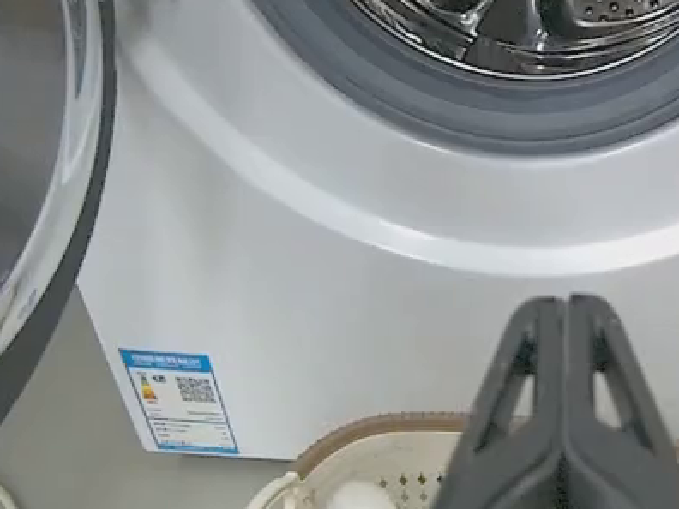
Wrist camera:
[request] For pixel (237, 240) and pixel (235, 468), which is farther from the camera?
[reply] Pixel (235, 468).
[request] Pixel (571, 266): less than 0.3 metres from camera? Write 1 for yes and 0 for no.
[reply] 0
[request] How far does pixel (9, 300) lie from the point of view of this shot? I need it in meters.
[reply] 0.355 metres.
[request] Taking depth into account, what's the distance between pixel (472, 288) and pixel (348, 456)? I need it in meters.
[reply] 0.134 metres.
